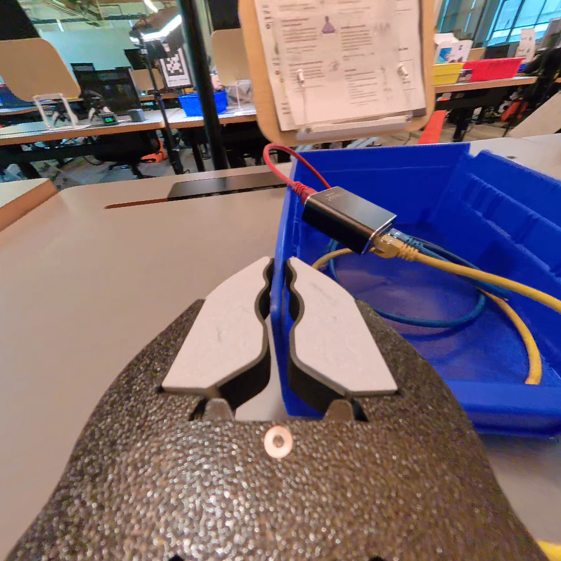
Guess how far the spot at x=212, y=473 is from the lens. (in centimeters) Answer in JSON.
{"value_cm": 4.5}
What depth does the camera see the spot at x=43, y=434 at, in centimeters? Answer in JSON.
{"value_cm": 16.5}
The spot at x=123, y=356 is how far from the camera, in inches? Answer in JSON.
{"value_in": 8.2}
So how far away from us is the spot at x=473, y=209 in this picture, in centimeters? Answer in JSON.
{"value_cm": 26.0}
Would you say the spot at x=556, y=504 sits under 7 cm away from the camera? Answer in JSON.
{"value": false}
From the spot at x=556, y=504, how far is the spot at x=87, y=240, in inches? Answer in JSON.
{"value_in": 21.5}
